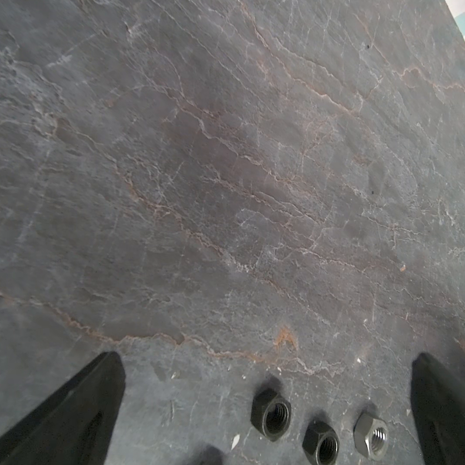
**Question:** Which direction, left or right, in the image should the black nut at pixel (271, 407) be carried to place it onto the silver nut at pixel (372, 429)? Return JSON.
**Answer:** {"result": "right"}

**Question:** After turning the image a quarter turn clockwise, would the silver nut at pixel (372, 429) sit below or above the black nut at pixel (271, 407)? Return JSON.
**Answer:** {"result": "below"}

